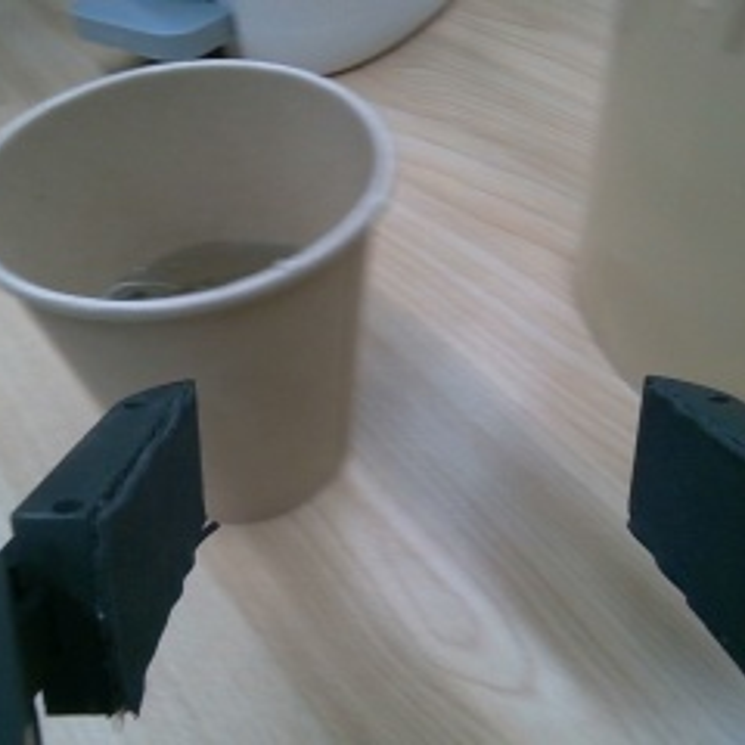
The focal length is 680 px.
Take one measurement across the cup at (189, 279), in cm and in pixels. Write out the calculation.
Physical span ≈ 7.1 cm
Edges: (88, 381), (365, 104)
Span in the image = √((365 − 88)² + (381 − 104)²) = 392 px
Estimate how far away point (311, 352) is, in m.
0.13
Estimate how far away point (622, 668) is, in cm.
14.0
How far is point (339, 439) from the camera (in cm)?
16.2
